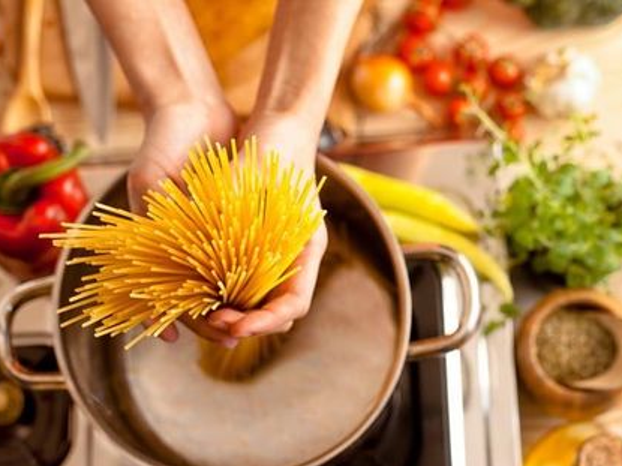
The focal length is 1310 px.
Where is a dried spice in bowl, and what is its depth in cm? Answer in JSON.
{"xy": [574, 345], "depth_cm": 103.9}
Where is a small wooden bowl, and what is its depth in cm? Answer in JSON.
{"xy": [540, 376], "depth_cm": 101.7}
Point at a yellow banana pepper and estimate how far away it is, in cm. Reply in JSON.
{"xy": [412, 200], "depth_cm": 104.9}
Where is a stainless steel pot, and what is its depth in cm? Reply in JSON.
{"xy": [108, 351], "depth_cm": 95.5}
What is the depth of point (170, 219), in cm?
77.5
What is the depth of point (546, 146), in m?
1.17
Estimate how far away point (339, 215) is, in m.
0.93
